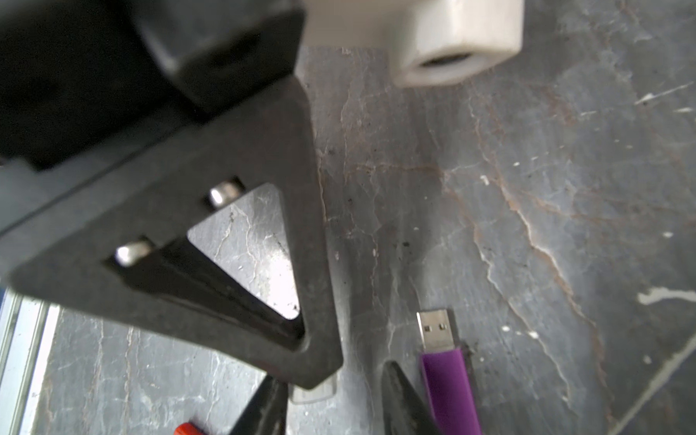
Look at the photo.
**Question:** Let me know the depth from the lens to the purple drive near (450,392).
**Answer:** 102mm.

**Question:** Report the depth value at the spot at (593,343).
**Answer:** 101mm.

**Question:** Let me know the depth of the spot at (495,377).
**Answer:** 106mm.

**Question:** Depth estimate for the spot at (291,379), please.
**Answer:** 80mm.

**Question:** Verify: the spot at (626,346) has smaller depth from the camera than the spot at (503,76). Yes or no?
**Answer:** Yes.

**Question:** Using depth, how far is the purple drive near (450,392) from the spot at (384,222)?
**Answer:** 71mm.

